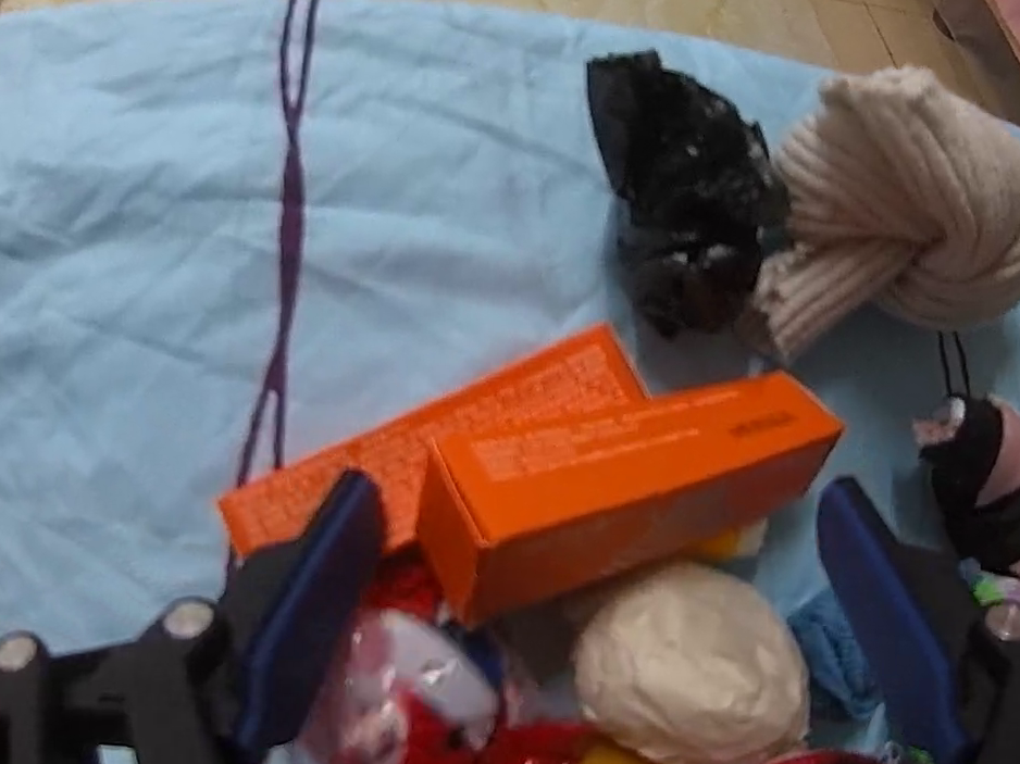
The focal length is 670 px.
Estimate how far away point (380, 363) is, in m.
0.149
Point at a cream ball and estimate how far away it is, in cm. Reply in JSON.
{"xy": [687, 668], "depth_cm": 10.4}
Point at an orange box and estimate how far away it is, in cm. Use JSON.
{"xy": [633, 495], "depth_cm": 10.8}
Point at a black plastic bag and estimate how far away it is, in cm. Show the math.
Pixel: (687, 190)
Opposite edges: (674, 70), (719, 331)
Span in pixels = sqrt((719 - 674)^2 + (331 - 70)^2) = 265 px
True span ≈ 6.1 cm
Distance from the camera = focal length * true span / span in pixels = 670 * 6.1 / 265 = 15.4 cm
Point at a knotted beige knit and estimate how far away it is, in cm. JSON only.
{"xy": [905, 201], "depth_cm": 14.5}
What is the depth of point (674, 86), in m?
0.143
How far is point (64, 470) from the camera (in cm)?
11.7
